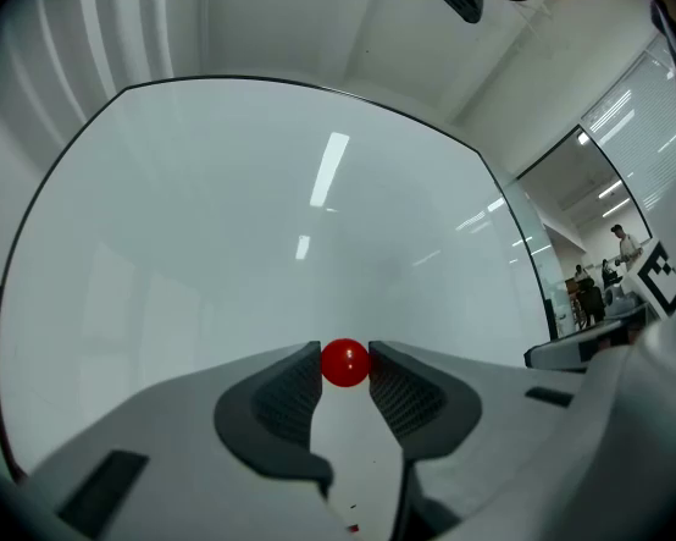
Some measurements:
Question: I need to know which of the red magnet seen at <344, 363> and point <360, 193> is farther from the camera.
A) point <360, 193>
B) the red magnet seen at <344, 363>
Answer: A

Question: What distance separates the red magnet seen at <344, 363> from point <342, 108>?
A) 2.278 meters
B) 1.058 meters
C) 0.491 meters
Answer: C

Question: What's the camera depth reading for point <437, 97>?
A) 3.023 meters
B) 5.906 meters
C) 0.792 meters
D) 1.547 meters
Answer: D

Question: the depth at point <342, 108>?
A) 0.659 meters
B) 0.337 meters
Answer: B

Question: please estimate depth for point <488, 117>
A) 5.139 meters
B) 9.770 meters
C) 2.703 meters
D) 1.422 meters
Answer: D

Question: camera to point <507, 183> distance pls
A) 0.216 meters
B) 0.386 meters
C) 0.691 meters
D) 1.235 meters
Answer: D

Question: Distance of point <481, 244> from the lens?
A) 0.309 meters
B) 0.189 meters
Answer: A

